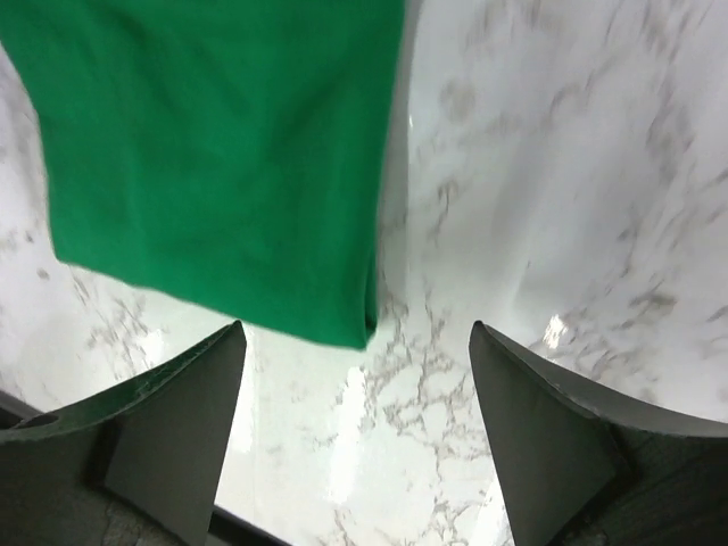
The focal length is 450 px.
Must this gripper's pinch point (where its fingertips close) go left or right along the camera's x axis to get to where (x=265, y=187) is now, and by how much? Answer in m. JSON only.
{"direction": "left", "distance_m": 0.035}

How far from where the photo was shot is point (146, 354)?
0.276 m

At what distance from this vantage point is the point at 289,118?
159mm

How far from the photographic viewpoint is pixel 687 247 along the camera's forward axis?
0.141 metres

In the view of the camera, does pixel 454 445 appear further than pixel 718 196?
Yes

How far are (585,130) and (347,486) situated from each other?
0.210 meters

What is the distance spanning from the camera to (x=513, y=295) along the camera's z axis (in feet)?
0.555

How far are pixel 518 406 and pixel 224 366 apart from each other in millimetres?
79

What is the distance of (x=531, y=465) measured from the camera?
0.316ft

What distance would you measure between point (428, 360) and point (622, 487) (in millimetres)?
133

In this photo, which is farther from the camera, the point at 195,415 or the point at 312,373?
the point at 312,373

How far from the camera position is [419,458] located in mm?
218

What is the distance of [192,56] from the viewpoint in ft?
0.536

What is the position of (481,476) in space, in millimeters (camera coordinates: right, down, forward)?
(56, 94, 206)

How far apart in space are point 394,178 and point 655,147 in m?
0.086

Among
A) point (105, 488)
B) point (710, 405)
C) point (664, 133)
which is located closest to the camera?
point (105, 488)

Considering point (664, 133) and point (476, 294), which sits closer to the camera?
point (664, 133)

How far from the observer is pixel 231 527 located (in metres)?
0.312

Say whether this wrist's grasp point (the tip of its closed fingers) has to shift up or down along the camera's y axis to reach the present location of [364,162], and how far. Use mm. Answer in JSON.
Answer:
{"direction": "up", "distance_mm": 62}

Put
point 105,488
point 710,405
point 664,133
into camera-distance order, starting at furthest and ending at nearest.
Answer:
1. point 710,405
2. point 664,133
3. point 105,488

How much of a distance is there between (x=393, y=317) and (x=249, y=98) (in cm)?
10.5

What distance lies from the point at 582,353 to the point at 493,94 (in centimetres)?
10.0

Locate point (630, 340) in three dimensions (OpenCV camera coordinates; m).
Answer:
(0.096, 0.024, 0.158)

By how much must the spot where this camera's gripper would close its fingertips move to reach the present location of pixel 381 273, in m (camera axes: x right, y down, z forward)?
(0.010, -0.021, 0.040)

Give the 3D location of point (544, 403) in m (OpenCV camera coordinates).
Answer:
(0.037, 0.026, 0.089)

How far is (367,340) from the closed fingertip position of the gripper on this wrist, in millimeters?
40

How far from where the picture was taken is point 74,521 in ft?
0.208
